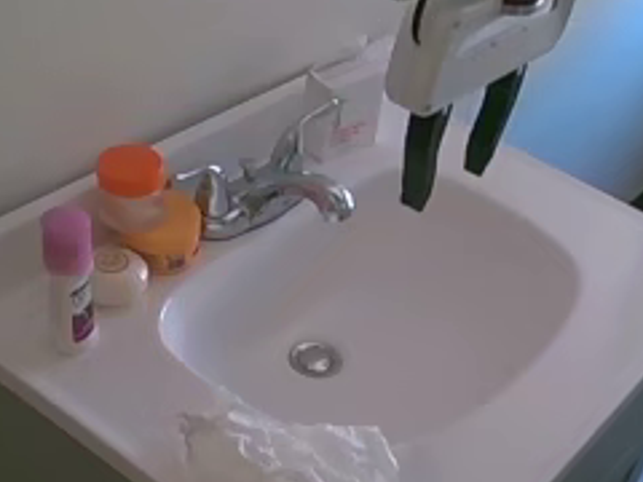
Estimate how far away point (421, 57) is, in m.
0.675
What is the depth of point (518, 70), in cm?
80.5
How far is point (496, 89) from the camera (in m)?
0.812
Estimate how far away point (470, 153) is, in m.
0.853
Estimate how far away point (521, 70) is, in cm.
80.9
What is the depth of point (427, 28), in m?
0.667
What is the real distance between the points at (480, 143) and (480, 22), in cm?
15.6
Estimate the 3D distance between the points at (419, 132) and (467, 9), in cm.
10.5
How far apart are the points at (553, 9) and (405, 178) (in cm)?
16.6
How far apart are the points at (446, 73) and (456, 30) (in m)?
0.030
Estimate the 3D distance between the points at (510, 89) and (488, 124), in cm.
3.3
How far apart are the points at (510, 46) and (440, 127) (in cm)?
7.8
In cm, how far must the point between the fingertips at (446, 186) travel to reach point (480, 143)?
4.7
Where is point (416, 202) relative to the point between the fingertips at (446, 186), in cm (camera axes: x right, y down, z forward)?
-2.5, 1.8, -3.7
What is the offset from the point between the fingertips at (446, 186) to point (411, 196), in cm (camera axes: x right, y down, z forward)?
-2.9, 1.4, -3.7
